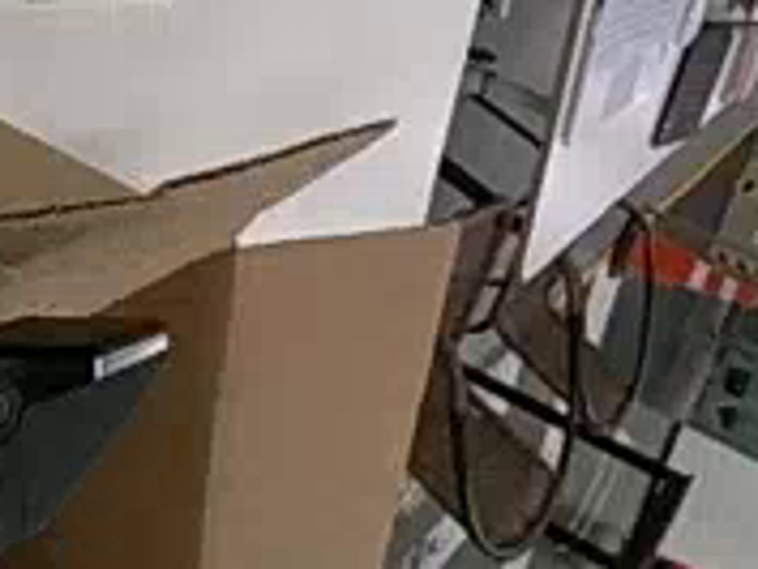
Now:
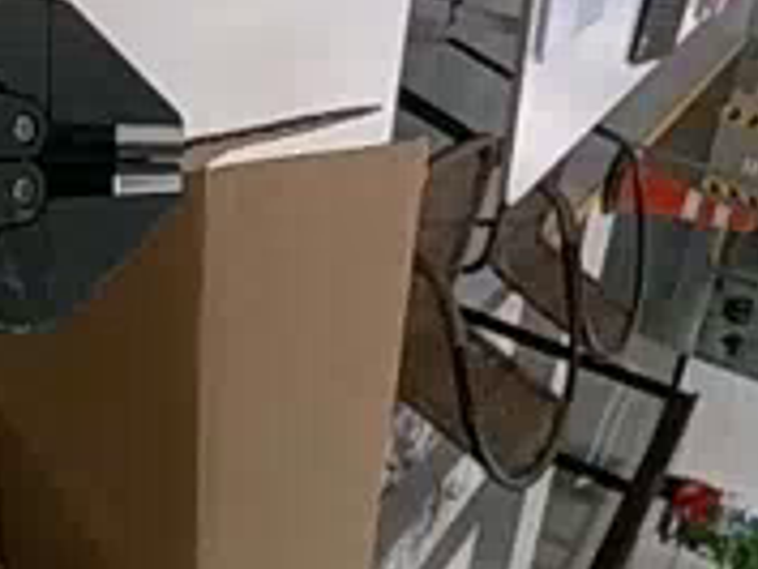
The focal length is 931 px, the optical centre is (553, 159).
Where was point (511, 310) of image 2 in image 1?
[508, 369]
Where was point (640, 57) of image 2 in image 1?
[663, 139]
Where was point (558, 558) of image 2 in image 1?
out of view
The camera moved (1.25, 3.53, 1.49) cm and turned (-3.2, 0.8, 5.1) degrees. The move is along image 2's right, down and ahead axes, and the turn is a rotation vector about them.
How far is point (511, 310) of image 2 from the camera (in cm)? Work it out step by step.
In image 1: (508, 369)
Lens distortion: small
Without the rotation = (508, 369) rotated by (3.2, -0.8, -5.1) degrees = (512, 319)
Disparity in y = 319 - 310 = 9 px, too small to triangulate
Depth by eye ≈ 409.7 cm
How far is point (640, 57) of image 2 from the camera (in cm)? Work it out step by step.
In image 1: (663, 139)
Lens distortion: small
Without the rotation = (663, 139) rotated by (3.2, -0.8, -5.1) degrees = (646, 78)
Disparity in y = 78 - 57 = 21 px
Pixels from centre = 78 - 159 = -81 px
Depth = (focal length * move down - pixels from centre * move ahead) / disparity = (931 * 3.53 - (-81) * 1.49) / 21 = (3286.43 - (-120.69)) / 21 = 3407.12 / 21 = 162.2 cm
